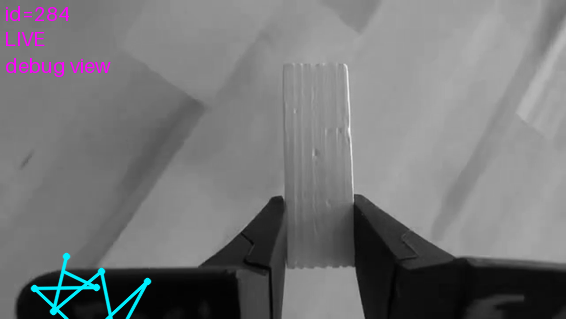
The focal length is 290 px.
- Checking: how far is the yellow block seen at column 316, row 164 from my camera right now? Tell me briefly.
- 92 mm or so.
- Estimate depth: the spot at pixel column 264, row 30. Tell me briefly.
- Approximately 119 mm.
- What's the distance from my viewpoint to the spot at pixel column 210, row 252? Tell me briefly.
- It's about 115 mm away.
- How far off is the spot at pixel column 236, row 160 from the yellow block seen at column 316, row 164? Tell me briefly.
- ~40 mm
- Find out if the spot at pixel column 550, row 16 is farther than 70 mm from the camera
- Yes
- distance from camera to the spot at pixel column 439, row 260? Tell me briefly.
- Approximately 61 mm.
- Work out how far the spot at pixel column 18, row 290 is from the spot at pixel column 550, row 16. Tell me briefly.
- Best guess: 268 mm.
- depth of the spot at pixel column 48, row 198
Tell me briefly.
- I'd estimate 104 mm.
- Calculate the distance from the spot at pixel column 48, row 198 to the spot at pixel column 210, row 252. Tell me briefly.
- I get 62 mm.
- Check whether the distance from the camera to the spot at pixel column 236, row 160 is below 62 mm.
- No
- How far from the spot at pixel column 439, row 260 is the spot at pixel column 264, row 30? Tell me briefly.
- Around 104 mm, point to point.
